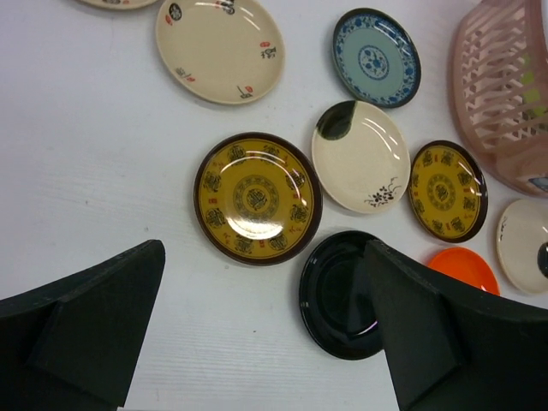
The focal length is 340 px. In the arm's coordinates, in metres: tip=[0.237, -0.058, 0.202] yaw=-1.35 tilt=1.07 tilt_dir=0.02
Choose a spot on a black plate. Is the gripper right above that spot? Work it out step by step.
Black plate: at (337, 312)
Where the gripper would land: (199, 255)
Offset right in the image ≈ 0.161 m
Offset up in the image ≈ -0.067 m
Image right, in the arm's axes = (cos(yaw), sin(yaw)) = (cos(-1.35), sin(-1.35)) = (0.219, -0.976)
Image up, in the arm's axes = (-sin(yaw), cos(yaw)) = (0.976, 0.219)
Move = offset right · image right + offset up · image up = 0.161 · (0.219, -0.976) + (-0.067) · (0.976, 0.219) = (-0.030, -0.172) m
Target = tip + move = (0.237, -0.058) + (-0.030, -0.172) = (0.207, -0.230) m
Distance to move = √((-0.030)² + (-0.172)²) = 0.175 m
Lined up (within 0.02 m)? 0.175 ≥ 0.02, so no
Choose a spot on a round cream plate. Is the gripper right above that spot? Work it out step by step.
Round cream plate: at (221, 47)
Where the gripper would land: (199, 255)
Offset right in the image ≈ 0.017 m
Offset up in the image ≈ 0.240 m
Image right, in the arm's axes = (cos(yaw), sin(yaw)) = (cos(-1.35), sin(-1.35)) = (0.219, -0.976)
Image up, in the arm's axes = (-sin(yaw), cos(yaw)) = (0.976, 0.219)
Move = offset right · image right + offset up · image up = 0.017 · (0.219, -0.976) + 0.240 · (0.976, 0.219) = (0.238, 0.036) m
Target = tip + move = (0.237, -0.058) + (0.238, 0.036) = (0.475, -0.022) m
Distance to move = √(0.238² + 0.036²) = 0.241 m
Lined up (within 0.02 m)? 0.241 ≥ 0.02, so no
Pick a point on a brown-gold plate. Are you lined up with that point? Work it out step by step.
Brown-gold plate: at (258, 192)
Where the gripper would land: (199, 255)
Offset right in the image ≈ 0.063 m
Offset up in the image ≈ 0.071 m
Image right, in the arm's axes = (cos(yaw), sin(yaw)) = (cos(-1.35), sin(-1.35)) = (0.219, -0.976)
Image up, in the arm's axes = (-sin(yaw), cos(yaw)) = (0.976, 0.219)
Move = offset right · image right + offset up · image up = 0.063 · (0.219, -0.976) + 0.071 · (0.976, 0.219) = (0.083, -0.046) m
Target = tip + move = (0.237, -0.058) + (0.083, -0.046) = (0.320, -0.104) m
Distance to move = √(0.083² + (-0.046)²) = 0.095 m
Lined up (within 0.02 m)? 0.095 ≥ 0.02, so no
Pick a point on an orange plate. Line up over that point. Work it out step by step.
Orange plate: at (459, 263)
Where the gripper would land: (199, 255)
Offset right in the image ≈ 0.359 m
Offset up in the image ≈ -0.012 m
Image right, in the arm's axes = (cos(yaw), sin(yaw)) = (cos(-1.35), sin(-1.35)) = (0.219, -0.976)
Image up, in the arm's axes = (-sin(yaw), cos(yaw)) = (0.976, 0.219)
Move = offset right · image right + offset up · image up = 0.359 · (0.219, -0.976) + (-0.012) · (0.976, 0.219) = (0.067, -0.353) m
Target = tip + move = (0.237, -0.058) + (0.067, -0.353) = (0.304, -0.411) m
Distance to move = √(0.067² + (-0.353)²) = 0.359 m
Lined up before the move (within 0.02 m)? 0.359 ≥ 0.02, so no
